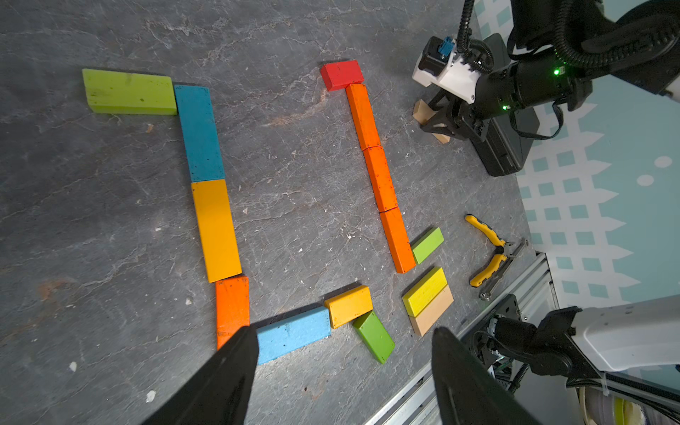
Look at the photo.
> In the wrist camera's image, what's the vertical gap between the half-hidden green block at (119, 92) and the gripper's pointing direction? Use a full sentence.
Seen from the wrist camera, the half-hidden green block at (119, 92) sits off the gripper axis vertically, at 7.8 centimetres up.
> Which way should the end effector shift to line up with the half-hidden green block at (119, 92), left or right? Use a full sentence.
To bring the tool in line with the half-hidden green block at (119, 92), nudge it left.
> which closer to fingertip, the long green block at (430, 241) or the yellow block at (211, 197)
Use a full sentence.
Of the long green block at (430, 241) and the yellow block at (211, 197), the fingers are closer to the yellow block.
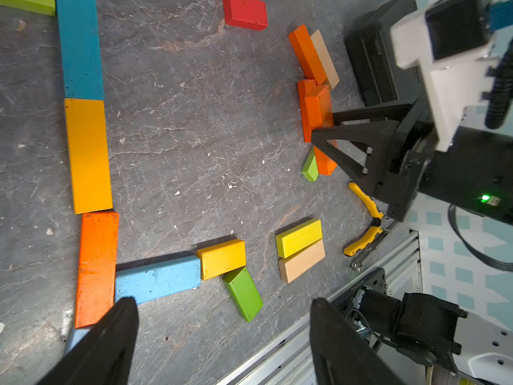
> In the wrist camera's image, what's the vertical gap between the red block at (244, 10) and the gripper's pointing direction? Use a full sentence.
Seen from the wrist camera, the red block at (244, 10) sits off the gripper axis vertically, at 12.0 centimetres up.
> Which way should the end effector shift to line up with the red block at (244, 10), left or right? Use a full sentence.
To bring the tool in line with the red block at (244, 10), nudge it right.
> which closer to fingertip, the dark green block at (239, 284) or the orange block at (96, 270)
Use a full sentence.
Of the dark green block at (239, 284) and the orange block at (96, 270), the fingers are closer to the orange block.
